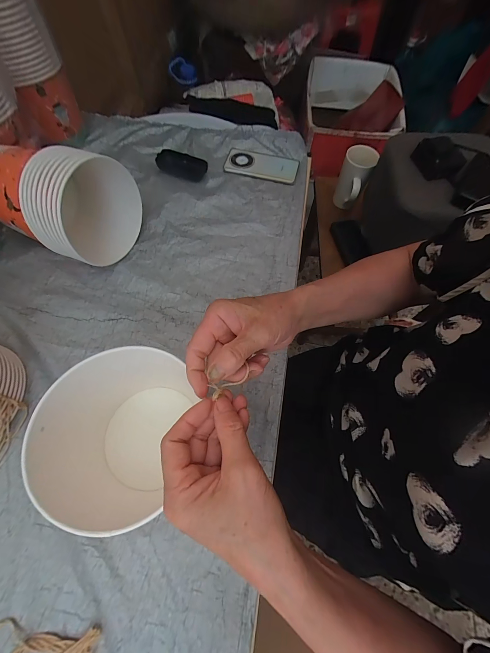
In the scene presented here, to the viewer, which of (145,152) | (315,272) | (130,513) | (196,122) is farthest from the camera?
(315,272)

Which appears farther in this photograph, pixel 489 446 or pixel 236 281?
pixel 236 281

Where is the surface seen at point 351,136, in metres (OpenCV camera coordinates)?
(0.413, -0.742, 1.050)

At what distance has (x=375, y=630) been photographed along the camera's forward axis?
0.201m

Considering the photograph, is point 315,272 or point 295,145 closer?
point 295,145

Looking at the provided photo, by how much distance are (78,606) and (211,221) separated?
58.3 centimetres

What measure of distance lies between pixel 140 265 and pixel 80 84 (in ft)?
2.767

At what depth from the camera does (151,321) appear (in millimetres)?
444

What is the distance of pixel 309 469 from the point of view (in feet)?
1.273

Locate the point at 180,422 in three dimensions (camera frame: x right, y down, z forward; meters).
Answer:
(-0.054, 0.080, 0.226)

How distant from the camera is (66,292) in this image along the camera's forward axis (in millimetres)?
460

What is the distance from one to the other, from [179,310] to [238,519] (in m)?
0.333

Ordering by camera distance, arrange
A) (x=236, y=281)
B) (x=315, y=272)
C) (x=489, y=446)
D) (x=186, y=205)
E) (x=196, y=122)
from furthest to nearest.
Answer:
1. (x=315, y=272)
2. (x=196, y=122)
3. (x=186, y=205)
4. (x=236, y=281)
5. (x=489, y=446)

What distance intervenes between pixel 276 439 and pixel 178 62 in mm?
1355

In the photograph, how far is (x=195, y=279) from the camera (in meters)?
0.482

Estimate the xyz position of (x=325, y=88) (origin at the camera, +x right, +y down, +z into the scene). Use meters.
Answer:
(0.406, -1.197, 1.353)

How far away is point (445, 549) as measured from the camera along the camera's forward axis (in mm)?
203

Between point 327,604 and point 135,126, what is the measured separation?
2.814ft

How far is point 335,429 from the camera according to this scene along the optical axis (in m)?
0.393

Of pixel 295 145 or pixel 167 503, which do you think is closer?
pixel 167 503

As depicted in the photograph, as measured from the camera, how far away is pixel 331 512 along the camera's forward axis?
36.6cm

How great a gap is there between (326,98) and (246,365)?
1.708m

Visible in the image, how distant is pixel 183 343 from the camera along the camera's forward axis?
0.435m
